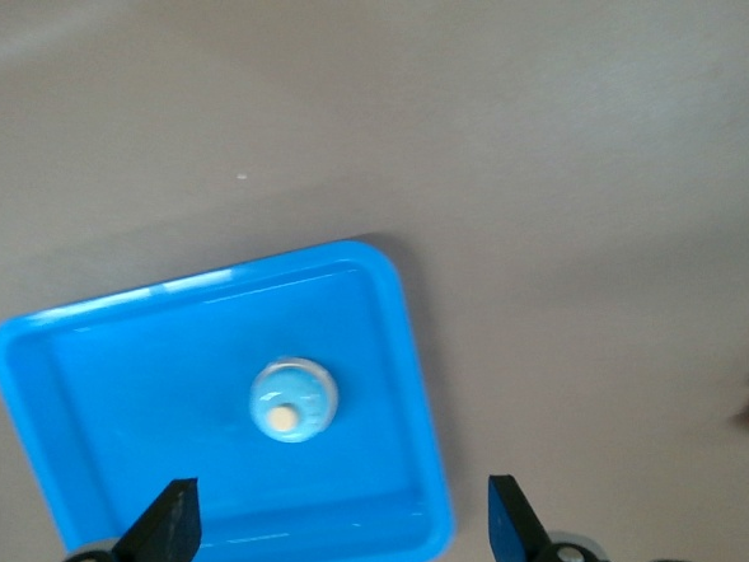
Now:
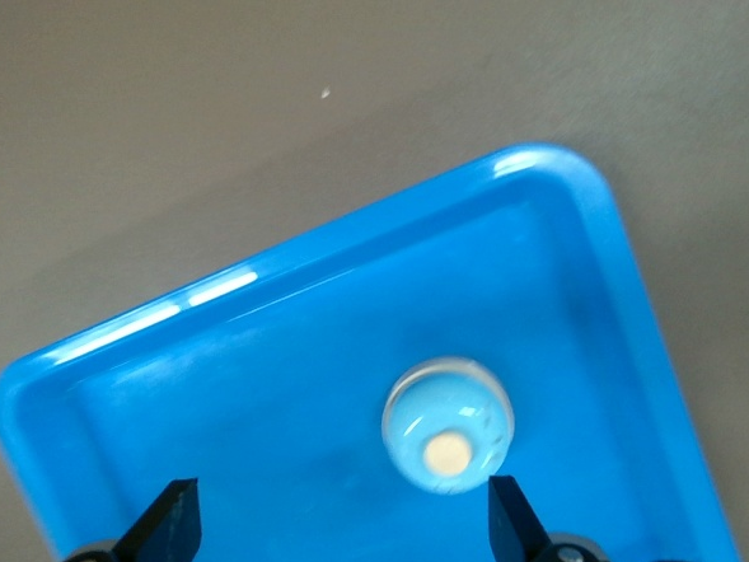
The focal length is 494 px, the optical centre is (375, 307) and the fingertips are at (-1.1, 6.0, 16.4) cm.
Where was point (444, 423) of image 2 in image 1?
[286, 399]
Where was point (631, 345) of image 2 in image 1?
[399, 372]
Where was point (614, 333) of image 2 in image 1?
[394, 363]
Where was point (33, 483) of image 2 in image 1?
[16, 404]
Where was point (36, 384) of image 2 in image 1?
[24, 335]
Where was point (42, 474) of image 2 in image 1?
[23, 398]
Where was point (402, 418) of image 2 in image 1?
[261, 393]
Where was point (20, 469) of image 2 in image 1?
[7, 393]
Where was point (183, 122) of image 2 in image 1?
[145, 176]
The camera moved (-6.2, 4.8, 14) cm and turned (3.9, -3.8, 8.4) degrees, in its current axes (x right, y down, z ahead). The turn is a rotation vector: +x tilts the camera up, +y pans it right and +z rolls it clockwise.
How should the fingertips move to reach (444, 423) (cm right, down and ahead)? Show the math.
Same point in image 1: (286, 399)
Lens distortion: small
Corrected for the turn = (286, 399) rotated by (-3.9, 3.8, -8.4) degrees = (335, 443)
Disparity in x = 335 - 444 = -109 px
Pixels from centre = 335 - 375 = -40 px
Depth = (focal length · move right - pixels from centre · move ahead) / disparity = (494 · (-6.2) - (-40) · 14) / (-109) = (-3062.8 - (-560)) / (-109) = -2502.8 / (-109) = 23.0 cm
Right of the camera = (x - centre x) · depth / focal length = (444 - 375) · 23.0 / 494 = 3.2 cm
Down from the camera = (y - centre y) · depth / focal length = (423 - 307) · 23.0 / 494 = 5.4 cm
From the fingertips = (right, down, depth) - fingertips = (3.2, 5.4, 23.0) - (-1.1, 6.0, 16.4) = (4.3, -0.6, 6.6) cm
If I closed now, would that point be between the fingertips? no
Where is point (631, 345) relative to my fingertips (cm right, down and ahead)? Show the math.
Same point in image 1: (399, 372)
Lens distortion: small
Corrected for the turn = (399, 372) rotated by (-3.9, 3.8, -8.4) degrees = (444, 400)
Disparity in x = 444 - 631 = -187 px
Pixels from centre = 444 - 375 = 69 px
Depth = (focal length · move right - pixels from centre · move ahead) / disparity = (494 · (-6.2) - 69 · 14) / (-187) = (-3062.8 - 966) / (-187) = -4028.8 / (-187) = 21.5 cm
Right of the camera = (x - centre x) · depth / focal length = (631 - 375) · 21.5 / 494 = 11.1 cm
Down from the camera = (y - centre y) · depth / focal length = (345 - 307) · 21.5 / 494 = 1.7 cm
From the fingertips = (right, down, depth) - fingertips = (11.1, 1.7, 21.5) - (-1.1, 6.0, 16.4) = (12.2, -4.3, 5.1) cm
If I closed now, would that point be between the fingertips? no
